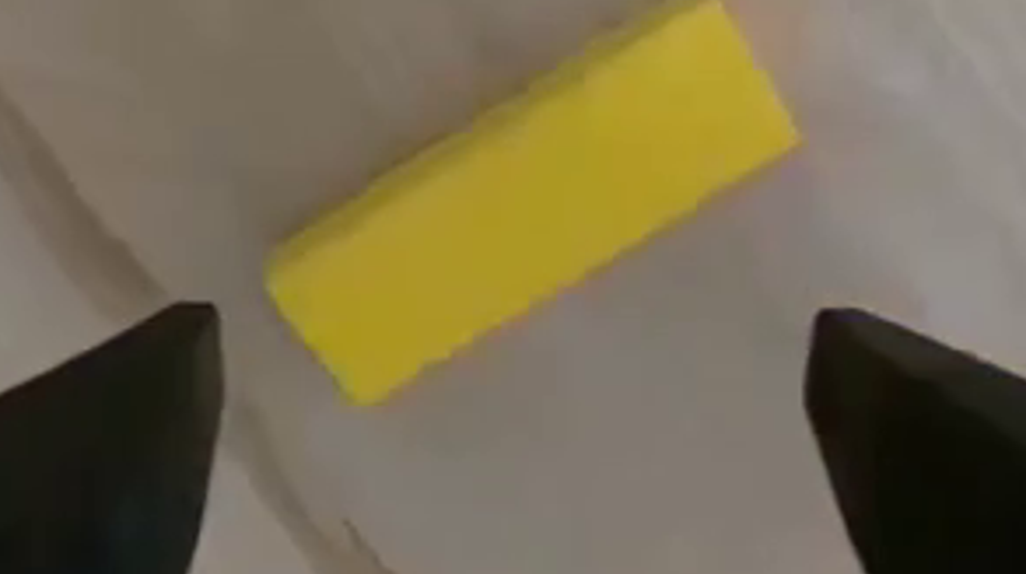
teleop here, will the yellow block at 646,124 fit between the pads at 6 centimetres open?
yes
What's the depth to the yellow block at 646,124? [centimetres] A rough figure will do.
approx. 15 centimetres
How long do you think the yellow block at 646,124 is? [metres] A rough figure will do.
approx. 0.07 metres
